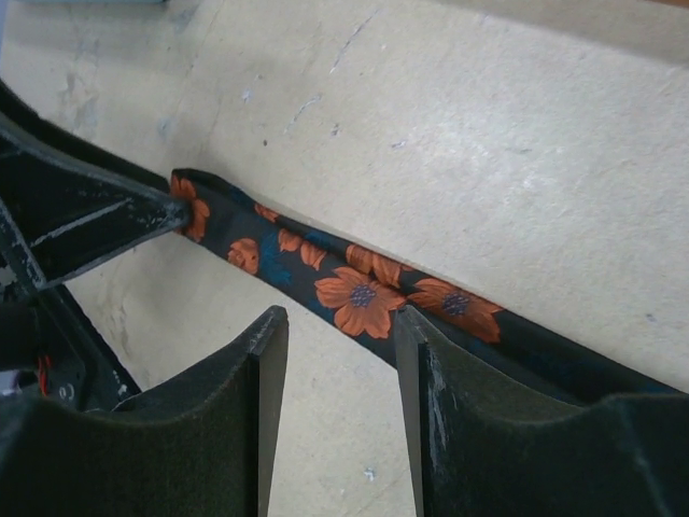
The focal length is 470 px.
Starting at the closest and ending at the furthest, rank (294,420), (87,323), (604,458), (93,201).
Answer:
(604,458)
(93,201)
(294,420)
(87,323)

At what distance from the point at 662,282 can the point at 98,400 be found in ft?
1.280

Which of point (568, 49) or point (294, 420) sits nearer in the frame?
point (568, 49)

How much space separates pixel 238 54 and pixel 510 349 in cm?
21.9

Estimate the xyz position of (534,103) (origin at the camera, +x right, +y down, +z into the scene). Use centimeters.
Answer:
(7.0, -5.7, 17.2)

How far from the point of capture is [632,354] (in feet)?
0.504

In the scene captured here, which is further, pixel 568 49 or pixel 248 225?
pixel 248 225

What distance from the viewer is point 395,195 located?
209 millimetres

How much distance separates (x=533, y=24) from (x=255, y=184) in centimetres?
15.7

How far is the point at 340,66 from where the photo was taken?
22.7 centimetres

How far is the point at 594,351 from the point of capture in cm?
15.9

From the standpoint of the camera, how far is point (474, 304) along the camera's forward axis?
18.4 centimetres

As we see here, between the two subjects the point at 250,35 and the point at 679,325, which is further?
the point at 250,35

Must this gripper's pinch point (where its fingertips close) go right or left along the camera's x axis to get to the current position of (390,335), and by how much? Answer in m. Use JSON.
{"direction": "right", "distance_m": 0.021}

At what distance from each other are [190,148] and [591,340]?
0.830ft

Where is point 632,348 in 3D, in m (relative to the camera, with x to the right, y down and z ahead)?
(0.096, 0.030, 0.154)

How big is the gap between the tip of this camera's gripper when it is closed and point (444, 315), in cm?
5.8

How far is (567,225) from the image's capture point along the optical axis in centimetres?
16.6

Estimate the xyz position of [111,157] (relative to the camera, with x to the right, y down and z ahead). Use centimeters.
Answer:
(-13.9, -6.0, 27.8)

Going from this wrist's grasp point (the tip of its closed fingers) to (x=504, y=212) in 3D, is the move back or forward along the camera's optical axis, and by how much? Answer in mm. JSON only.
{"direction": "forward", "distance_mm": 30}

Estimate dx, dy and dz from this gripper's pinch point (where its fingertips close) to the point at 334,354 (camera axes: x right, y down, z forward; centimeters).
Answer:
(-0.4, 3.0, 8.2)

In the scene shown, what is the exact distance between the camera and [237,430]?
80 millimetres

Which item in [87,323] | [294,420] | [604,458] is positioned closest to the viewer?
[604,458]

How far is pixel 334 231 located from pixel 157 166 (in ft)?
0.537

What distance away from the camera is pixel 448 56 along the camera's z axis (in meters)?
0.192

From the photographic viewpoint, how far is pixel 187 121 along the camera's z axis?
0.990ft
